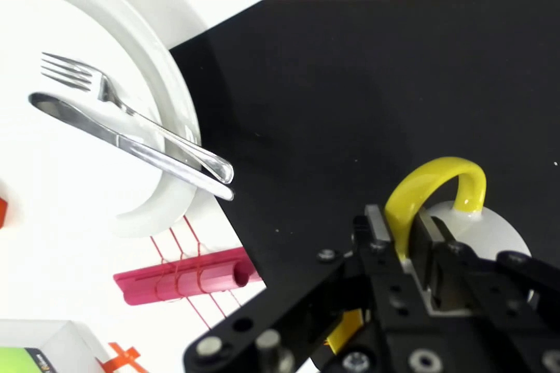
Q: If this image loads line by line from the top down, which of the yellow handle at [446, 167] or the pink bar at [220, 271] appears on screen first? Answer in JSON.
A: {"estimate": "the yellow handle"}
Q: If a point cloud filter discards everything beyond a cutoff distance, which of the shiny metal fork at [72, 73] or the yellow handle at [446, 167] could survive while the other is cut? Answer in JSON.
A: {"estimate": "the yellow handle"}
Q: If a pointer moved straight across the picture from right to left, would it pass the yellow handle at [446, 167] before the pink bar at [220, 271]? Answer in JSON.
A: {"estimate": "yes"}
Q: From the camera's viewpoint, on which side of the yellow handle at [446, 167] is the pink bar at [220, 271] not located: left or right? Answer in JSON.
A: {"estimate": "right"}
